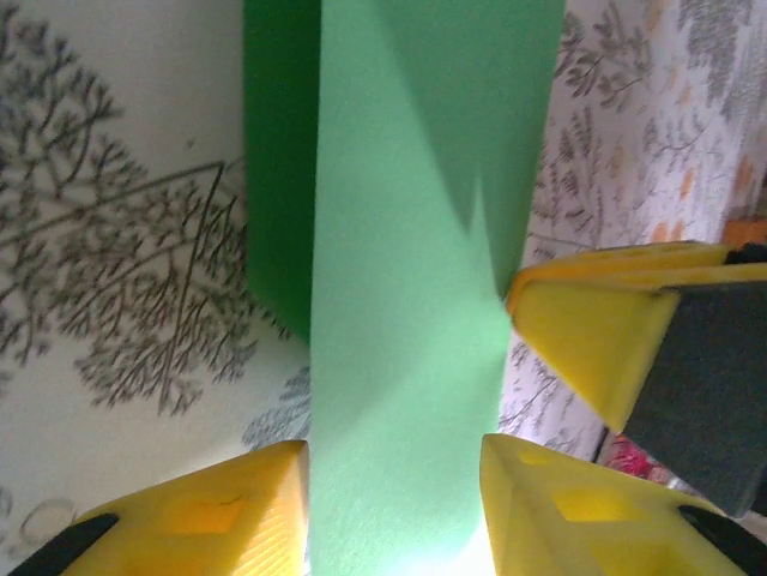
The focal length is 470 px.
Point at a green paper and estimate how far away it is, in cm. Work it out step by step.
Location: (281, 78)
Edges: (247, 169), (314, 169)
Size in pixels = 314 - 247 = 67 px
Actual size ≈ 1.3 cm
Distance = focal length * actual size / size in pixels = 470 * 1.3 / 67 = 9.1 cm
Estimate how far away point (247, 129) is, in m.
0.086
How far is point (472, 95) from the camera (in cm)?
11.3
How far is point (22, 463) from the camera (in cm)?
7.4
